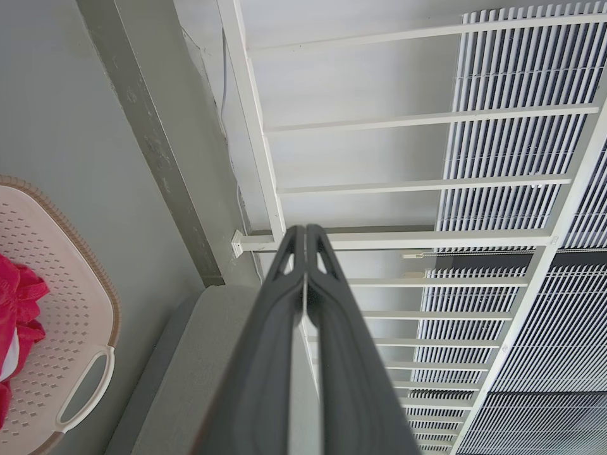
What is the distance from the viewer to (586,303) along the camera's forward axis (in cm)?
116.2

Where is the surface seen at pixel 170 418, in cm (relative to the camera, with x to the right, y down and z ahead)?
(-23.3, 33.6, 53.8)

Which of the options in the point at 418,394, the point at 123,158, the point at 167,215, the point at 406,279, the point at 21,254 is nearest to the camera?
the point at 21,254

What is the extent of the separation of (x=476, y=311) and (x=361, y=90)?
36.26 inches

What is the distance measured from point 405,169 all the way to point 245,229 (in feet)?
1.969

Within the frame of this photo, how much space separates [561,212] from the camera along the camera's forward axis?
0.871m

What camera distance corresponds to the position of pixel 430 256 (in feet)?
3.608

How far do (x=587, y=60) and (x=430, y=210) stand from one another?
576 millimetres

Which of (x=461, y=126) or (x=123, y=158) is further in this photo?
(x=461, y=126)

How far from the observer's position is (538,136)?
0.819 m

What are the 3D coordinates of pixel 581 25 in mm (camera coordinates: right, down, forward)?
(644, -467, 688)

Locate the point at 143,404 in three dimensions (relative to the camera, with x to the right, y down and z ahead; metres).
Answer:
(-0.300, 0.332, 0.573)

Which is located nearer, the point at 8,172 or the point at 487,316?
the point at 8,172

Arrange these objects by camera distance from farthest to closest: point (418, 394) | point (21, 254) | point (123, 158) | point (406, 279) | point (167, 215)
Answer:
1. point (418, 394)
2. point (406, 279)
3. point (167, 215)
4. point (123, 158)
5. point (21, 254)

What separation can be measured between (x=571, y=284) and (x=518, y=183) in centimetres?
57.4

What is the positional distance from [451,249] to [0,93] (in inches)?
45.92

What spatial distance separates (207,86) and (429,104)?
26.52 inches

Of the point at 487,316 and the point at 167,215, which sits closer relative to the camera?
the point at 167,215

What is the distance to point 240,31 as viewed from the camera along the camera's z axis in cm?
65.9

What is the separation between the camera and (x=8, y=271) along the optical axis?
1.187 feet

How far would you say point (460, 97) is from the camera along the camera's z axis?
2.641 ft

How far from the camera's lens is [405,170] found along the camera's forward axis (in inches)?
42.09

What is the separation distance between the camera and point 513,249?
1.037m
